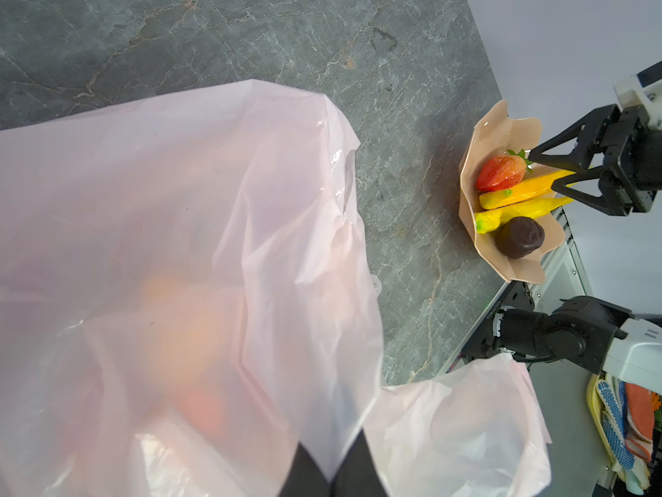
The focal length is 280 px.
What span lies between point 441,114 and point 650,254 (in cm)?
50.9

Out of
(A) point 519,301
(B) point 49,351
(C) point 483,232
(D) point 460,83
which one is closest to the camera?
(B) point 49,351

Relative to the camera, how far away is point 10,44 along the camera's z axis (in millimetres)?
203

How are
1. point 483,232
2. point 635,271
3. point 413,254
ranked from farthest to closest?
point 635,271, point 483,232, point 413,254

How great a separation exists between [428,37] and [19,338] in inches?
22.20

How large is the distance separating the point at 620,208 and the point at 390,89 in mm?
303

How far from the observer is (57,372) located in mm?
196

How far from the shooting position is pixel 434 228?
0.412m

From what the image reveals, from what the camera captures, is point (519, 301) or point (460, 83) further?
point (519, 301)

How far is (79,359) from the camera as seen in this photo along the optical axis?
202 mm

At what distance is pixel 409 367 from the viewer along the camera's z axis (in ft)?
1.241

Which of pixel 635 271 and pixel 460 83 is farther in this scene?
pixel 635 271

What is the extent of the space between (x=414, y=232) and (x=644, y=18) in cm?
43.2

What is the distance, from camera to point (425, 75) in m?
0.419

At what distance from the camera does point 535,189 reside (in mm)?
453

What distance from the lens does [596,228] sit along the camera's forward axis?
0.592 meters

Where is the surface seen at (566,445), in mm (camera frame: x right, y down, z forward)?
(461, 361, 561)

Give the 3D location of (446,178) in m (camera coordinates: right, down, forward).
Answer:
(0.177, -0.101, 0.431)

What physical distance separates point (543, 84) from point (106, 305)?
69.7cm

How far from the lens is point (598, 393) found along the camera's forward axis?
0.612m

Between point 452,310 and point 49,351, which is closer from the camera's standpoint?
point 49,351

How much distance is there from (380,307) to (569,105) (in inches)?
19.26

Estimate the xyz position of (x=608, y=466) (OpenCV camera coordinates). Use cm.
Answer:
(60.9, 44.9, 63.1)
